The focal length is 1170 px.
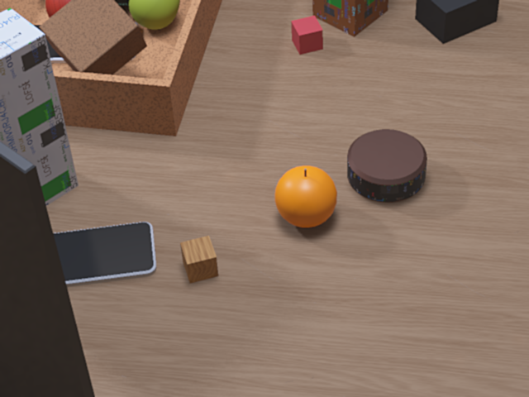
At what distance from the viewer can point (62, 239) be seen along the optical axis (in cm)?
122.2

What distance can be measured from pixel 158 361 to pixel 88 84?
1.139ft

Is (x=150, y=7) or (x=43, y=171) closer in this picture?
(x=43, y=171)

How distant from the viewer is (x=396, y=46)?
1.429m

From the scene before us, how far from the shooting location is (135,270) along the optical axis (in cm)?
118.9

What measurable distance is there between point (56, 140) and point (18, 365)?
388 mm

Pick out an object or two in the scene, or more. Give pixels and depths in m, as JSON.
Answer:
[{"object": "block", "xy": [199, 259], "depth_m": 1.167}, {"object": "cube", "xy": [307, 35], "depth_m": 1.407}]

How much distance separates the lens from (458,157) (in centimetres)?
129.3

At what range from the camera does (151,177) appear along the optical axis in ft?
4.237

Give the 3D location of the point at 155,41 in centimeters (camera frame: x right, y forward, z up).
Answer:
(-13.4, 145.0, 19.3)

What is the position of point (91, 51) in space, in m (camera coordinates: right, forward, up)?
(-0.193, 1.308, 0.163)

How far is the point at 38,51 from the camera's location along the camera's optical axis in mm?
1140

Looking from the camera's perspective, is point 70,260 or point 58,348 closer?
point 58,348

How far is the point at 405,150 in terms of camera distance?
1.254 m

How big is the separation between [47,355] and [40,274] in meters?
0.106

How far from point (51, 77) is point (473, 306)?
0.474 m

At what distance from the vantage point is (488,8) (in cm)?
142.9

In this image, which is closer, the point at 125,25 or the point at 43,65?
the point at 43,65
